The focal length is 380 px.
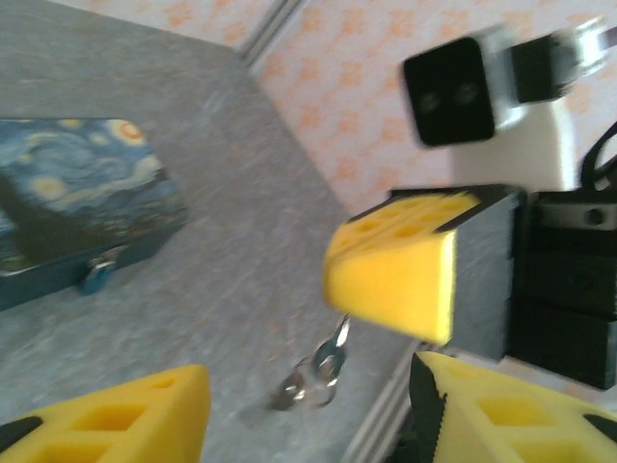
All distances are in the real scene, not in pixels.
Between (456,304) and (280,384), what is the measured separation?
361 mm

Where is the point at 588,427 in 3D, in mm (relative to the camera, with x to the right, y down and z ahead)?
(46, 31, 61)

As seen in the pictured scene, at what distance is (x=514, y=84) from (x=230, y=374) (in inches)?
14.34

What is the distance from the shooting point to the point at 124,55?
55.7 centimetres

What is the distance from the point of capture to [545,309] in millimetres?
137

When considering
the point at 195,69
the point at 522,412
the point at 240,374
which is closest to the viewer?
the point at 522,412

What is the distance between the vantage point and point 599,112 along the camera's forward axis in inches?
21.72

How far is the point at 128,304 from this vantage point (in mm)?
364

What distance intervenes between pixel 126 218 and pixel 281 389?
24.1cm

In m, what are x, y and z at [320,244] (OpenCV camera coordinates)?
(0.028, 0.021, 0.644)

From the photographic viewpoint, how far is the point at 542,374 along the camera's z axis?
671 millimetres

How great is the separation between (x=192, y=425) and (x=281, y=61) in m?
0.854

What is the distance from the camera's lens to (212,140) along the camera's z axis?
1.942 feet

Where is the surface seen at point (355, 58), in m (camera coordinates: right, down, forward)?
(0.101, -0.340, 0.739)

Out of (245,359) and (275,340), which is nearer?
(245,359)

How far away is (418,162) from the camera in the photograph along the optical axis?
0.715 meters

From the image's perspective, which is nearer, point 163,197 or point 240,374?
point 163,197

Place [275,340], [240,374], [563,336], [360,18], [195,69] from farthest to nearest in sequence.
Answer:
[360,18], [195,69], [275,340], [240,374], [563,336]

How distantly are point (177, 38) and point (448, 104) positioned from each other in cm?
67.1

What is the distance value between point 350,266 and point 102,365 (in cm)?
29.7

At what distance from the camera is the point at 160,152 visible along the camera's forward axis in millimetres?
501

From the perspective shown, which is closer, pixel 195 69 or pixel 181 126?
pixel 181 126

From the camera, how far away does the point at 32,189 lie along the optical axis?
0.923ft
